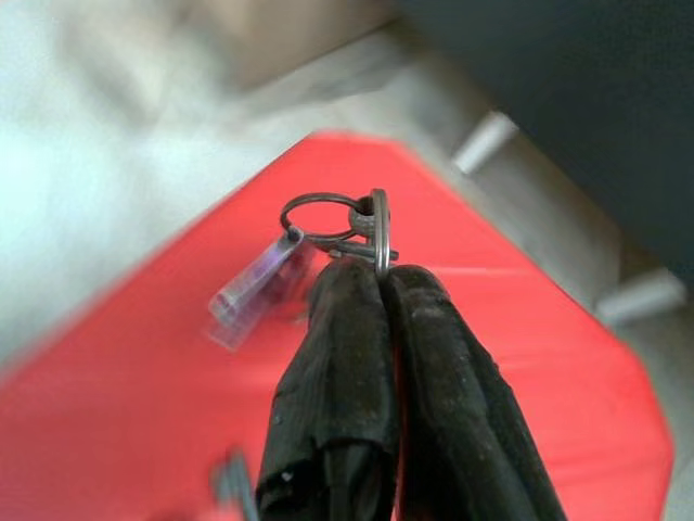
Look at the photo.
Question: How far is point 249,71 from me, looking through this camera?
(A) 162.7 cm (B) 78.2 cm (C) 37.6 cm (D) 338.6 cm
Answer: (B)

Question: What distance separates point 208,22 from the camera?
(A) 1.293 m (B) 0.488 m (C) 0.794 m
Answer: (C)

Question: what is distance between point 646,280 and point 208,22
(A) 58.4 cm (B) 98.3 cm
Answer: (B)

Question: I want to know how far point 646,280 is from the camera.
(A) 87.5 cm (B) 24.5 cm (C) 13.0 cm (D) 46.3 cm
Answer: (A)

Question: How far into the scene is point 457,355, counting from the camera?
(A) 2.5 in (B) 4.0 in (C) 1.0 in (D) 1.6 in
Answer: (A)

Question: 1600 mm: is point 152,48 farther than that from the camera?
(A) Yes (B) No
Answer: (B)

